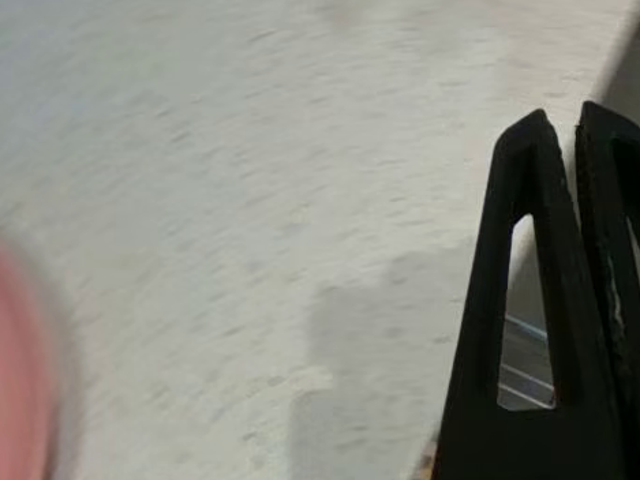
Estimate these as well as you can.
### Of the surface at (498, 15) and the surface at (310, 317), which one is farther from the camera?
In this photo, of the surface at (310, 317) and the surface at (498, 15), the more distant one is the surface at (498, 15).

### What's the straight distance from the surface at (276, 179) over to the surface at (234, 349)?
From the surface at (276, 179) to the surface at (234, 349) it is 7 cm.

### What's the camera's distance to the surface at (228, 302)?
From where the picture was taken, the surface at (228, 302) is about 33 cm away.

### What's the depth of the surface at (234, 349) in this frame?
Along the camera's viewing axis, the surface at (234, 349) is 32 cm out.

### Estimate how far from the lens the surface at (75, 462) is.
The surface at (75, 462) sits 31 cm from the camera.

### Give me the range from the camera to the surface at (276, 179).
The distance from the camera to the surface at (276, 179) is 35 cm.

